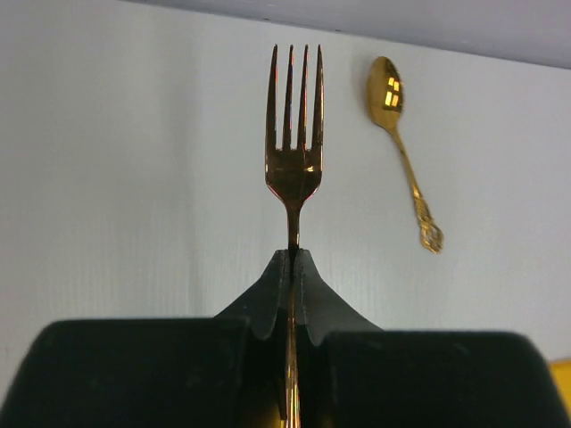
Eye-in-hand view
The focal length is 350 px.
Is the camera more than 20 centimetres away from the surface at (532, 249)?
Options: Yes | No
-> Yes
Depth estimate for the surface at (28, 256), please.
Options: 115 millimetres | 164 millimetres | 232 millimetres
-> 232 millimetres
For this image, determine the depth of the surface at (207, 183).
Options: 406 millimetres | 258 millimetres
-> 258 millimetres
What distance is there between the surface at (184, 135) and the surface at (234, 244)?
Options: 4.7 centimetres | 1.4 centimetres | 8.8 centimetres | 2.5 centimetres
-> 8.8 centimetres
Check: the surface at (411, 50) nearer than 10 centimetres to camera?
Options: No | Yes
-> No
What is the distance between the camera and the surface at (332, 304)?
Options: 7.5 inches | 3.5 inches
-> 3.5 inches
